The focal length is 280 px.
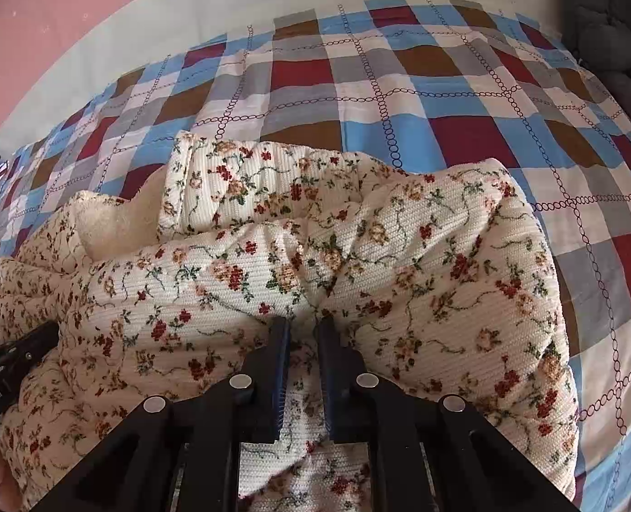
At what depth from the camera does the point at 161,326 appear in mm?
114

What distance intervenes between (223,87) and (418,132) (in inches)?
9.08

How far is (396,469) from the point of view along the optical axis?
45 millimetres

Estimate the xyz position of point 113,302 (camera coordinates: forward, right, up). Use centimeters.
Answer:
(11.3, -10.2, -2.4)

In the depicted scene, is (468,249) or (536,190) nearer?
(468,249)

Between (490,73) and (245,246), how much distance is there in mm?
344

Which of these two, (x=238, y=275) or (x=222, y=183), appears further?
(x=222, y=183)

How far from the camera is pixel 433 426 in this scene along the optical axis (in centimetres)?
6.2

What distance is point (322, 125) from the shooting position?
0.23 metres

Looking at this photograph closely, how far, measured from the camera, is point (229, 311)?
11.4 centimetres

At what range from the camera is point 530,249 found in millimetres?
84

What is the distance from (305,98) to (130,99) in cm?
29.7

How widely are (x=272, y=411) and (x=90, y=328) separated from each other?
0.396ft

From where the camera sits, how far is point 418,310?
4.03 inches

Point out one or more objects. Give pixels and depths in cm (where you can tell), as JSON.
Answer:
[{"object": "pink wall", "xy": [32, 7]}, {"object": "checked bedspread", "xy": [441, 88], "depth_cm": 23.6}]

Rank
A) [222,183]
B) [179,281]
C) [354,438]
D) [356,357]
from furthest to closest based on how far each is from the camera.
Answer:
[222,183] → [179,281] → [356,357] → [354,438]

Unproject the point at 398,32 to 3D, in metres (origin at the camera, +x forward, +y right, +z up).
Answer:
(0.289, 0.122, 0.314)

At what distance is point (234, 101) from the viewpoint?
26.3 centimetres
